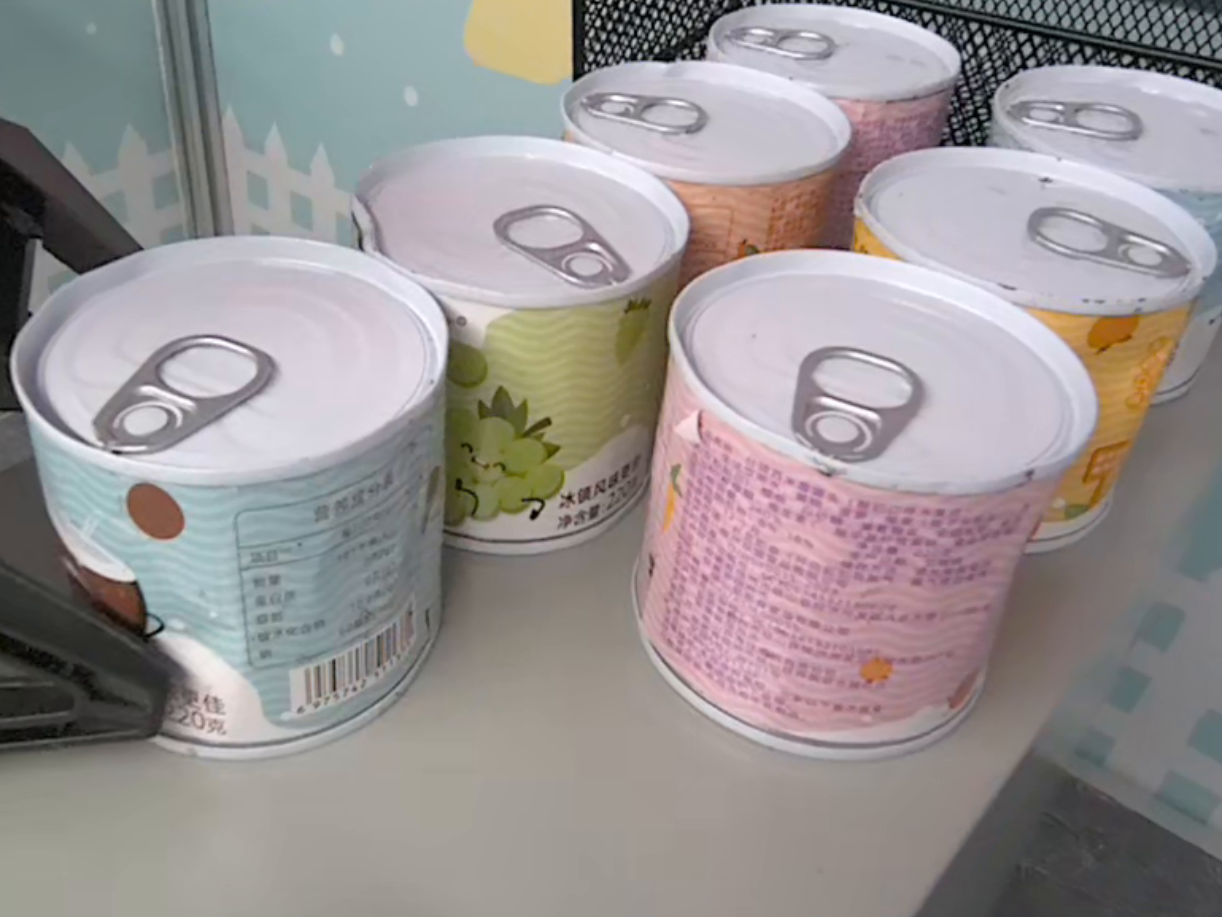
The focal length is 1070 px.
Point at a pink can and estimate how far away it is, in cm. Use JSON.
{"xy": [879, 409], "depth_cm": 18.4}
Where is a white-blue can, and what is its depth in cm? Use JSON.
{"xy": [223, 369], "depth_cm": 18.5}
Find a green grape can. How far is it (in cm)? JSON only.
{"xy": [529, 229], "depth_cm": 23.1}
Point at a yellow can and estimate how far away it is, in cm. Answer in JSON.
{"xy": [1049, 229], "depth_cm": 24.1}
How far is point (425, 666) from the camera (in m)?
0.216
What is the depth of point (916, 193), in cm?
25.5
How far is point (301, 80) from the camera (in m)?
0.896
